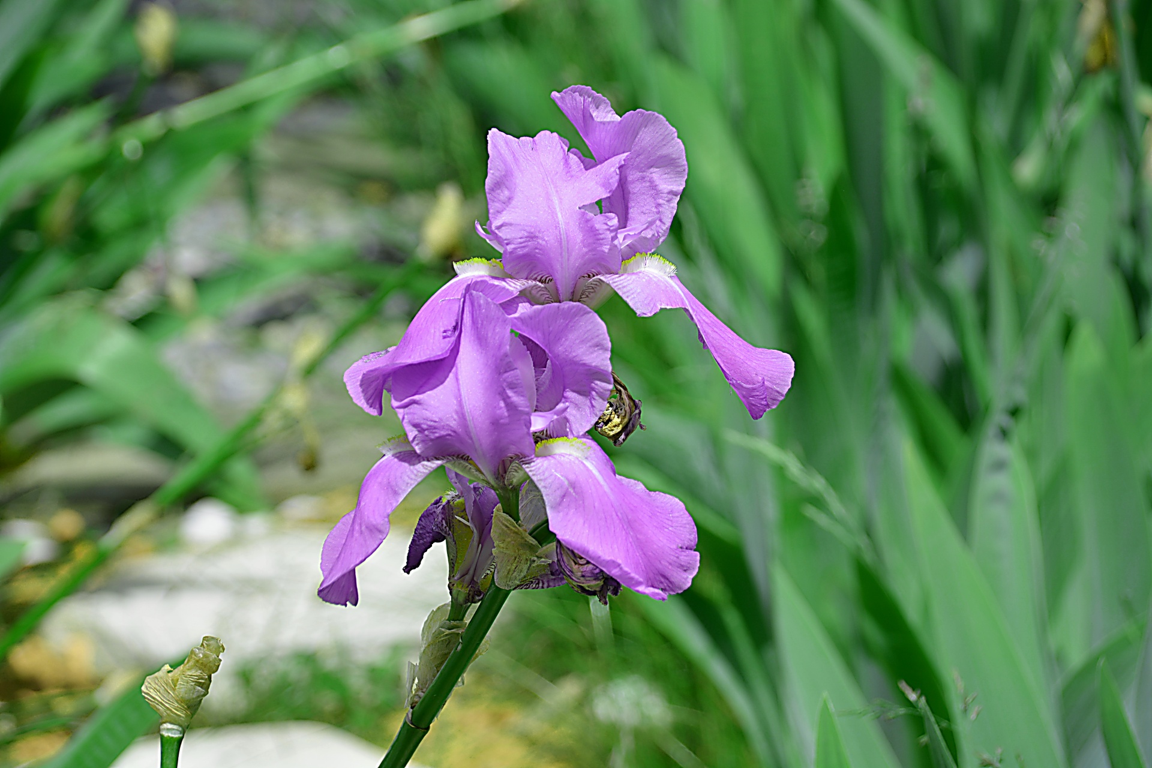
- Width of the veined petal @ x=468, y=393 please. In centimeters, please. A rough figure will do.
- 4 centimeters
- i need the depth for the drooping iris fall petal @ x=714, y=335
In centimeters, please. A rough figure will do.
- Estimated at 31 centimeters.
